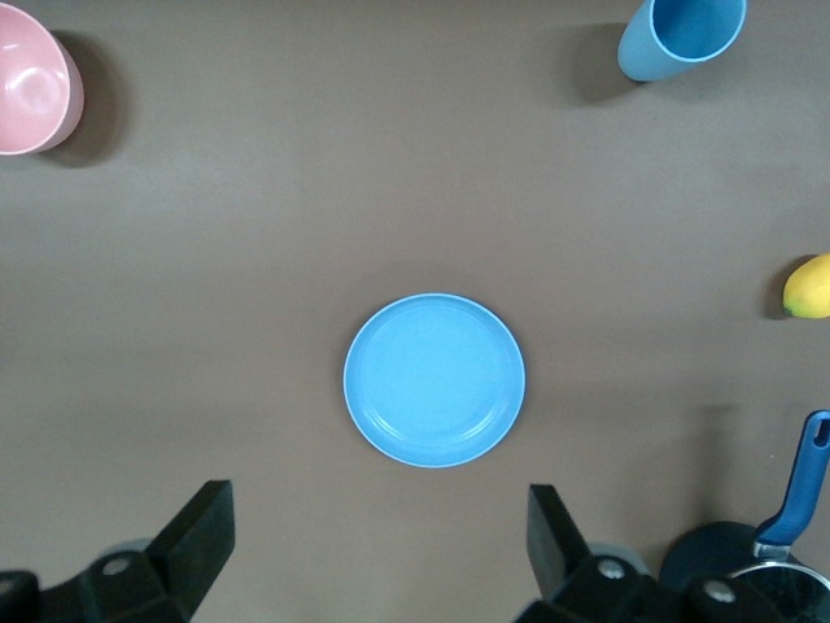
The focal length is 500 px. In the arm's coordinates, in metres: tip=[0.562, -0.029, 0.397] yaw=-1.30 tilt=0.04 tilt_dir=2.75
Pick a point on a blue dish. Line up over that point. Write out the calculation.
Blue dish: pixel (433, 380)
Where the gripper would land: (412, 316)
Error right in the image ≈ 0.022 m
Error up in the image ≈ -0.074 m
Image right, in the arm's axes = (cos(yaw), sin(yaw)) = (cos(-1.30), sin(-1.30)) = (0.267, -0.964)
Image up, in the arm's axes = (-sin(yaw), cos(yaw)) = (0.964, 0.267)
Move = error right × image right + error up × image up = 0.022 × (0.267, -0.964) + (-0.074) × (0.964, 0.267) = (-0.065, -0.041) m
New position = tip + move = (0.562, -0.029) + (-0.065, -0.041) = (0.497, -0.070) m
Length of the move = √((-0.065)² + (-0.041)²) = 0.077 m
Already lined up (within 0.02 m)? 0.077 ≥ 0.02, so no
